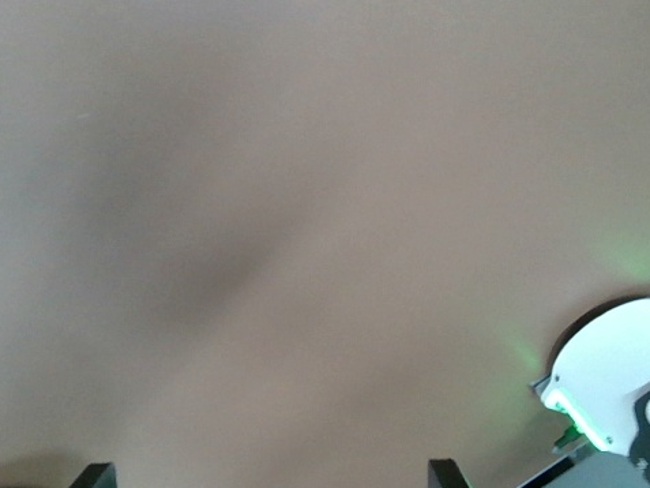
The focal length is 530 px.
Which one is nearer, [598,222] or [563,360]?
[598,222]

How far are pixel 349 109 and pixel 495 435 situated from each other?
0.475m

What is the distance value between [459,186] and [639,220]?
0.198 meters

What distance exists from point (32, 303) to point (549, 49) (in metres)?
0.398

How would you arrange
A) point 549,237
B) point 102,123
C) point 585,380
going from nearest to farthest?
point 102,123, point 549,237, point 585,380

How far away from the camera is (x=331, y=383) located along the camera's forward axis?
0.501 metres

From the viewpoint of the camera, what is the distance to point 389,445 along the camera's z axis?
58.9 centimetres

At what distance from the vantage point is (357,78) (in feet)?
1.105

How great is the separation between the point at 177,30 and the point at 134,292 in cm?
18.8

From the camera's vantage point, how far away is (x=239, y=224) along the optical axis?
0.375m

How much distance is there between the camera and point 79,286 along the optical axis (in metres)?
0.370

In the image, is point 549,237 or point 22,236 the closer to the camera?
point 22,236

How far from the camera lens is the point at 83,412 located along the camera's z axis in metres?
0.442

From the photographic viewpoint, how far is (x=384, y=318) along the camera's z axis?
1.535 feet

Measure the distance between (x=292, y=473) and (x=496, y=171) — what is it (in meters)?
0.392

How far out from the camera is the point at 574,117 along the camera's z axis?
39.7 centimetres

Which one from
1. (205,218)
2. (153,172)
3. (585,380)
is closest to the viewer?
(153,172)

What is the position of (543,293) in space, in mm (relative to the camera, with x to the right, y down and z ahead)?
(207, 48, 504)

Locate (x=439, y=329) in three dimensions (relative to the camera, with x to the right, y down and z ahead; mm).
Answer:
(107, 80, 495)

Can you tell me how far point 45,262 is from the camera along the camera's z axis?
13.91 inches

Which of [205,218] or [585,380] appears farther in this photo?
[585,380]

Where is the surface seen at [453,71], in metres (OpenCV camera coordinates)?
(0.083, -0.112, 0.351)

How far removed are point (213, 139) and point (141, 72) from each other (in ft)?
0.187
